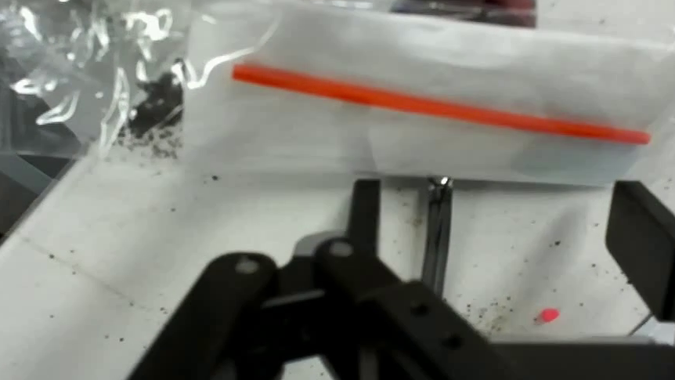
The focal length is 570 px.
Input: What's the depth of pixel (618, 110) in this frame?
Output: about 14.3 cm
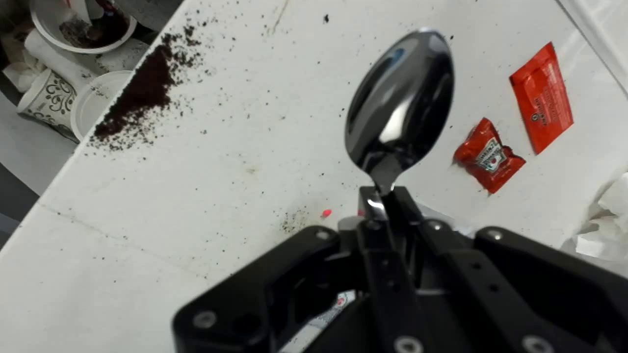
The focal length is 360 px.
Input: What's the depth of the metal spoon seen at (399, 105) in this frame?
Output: about 14.2 cm
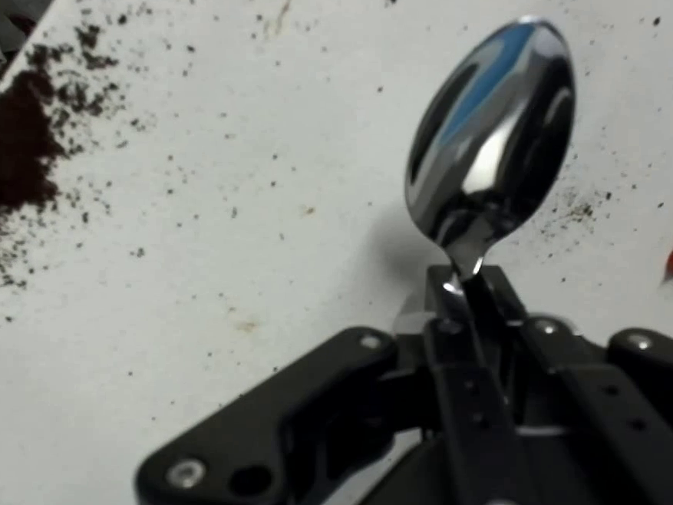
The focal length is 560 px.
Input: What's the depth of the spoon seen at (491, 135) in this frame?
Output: about 14.1 cm
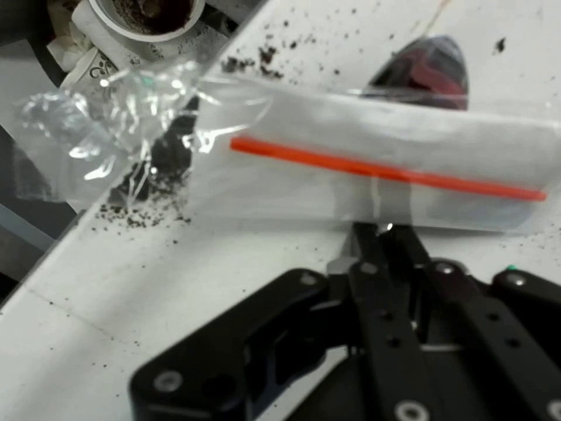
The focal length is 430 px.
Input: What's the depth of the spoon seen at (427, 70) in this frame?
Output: about 13.7 cm
